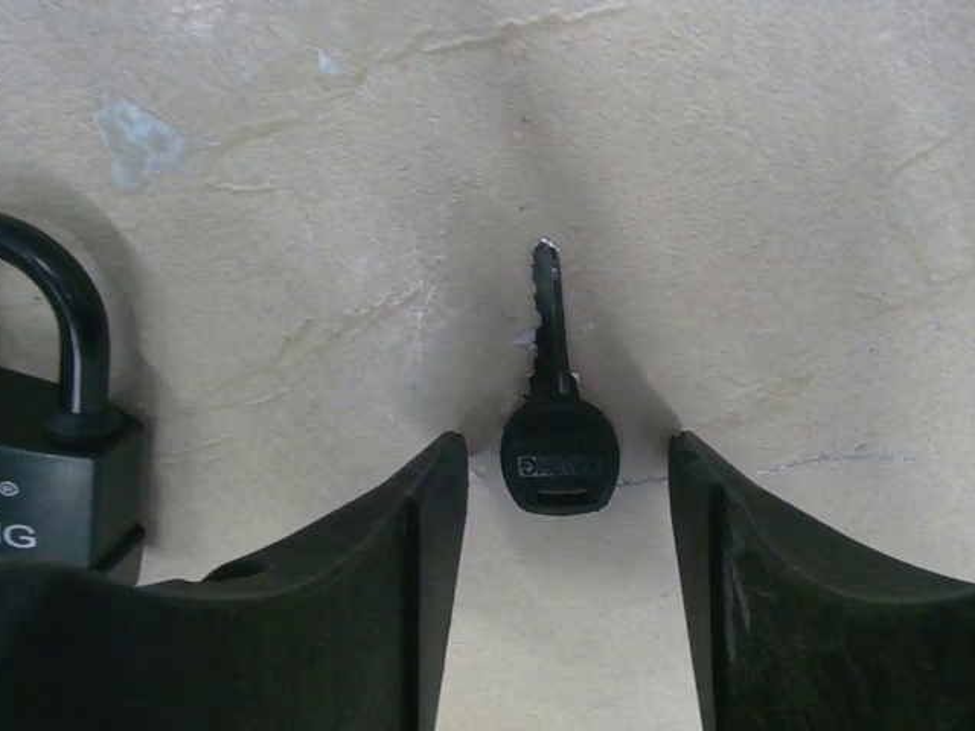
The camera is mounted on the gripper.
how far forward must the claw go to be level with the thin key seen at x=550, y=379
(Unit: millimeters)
7 mm
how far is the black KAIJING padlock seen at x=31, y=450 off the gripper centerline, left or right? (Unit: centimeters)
Left: 10.7 cm
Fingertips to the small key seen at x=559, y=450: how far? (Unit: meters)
0.008 m
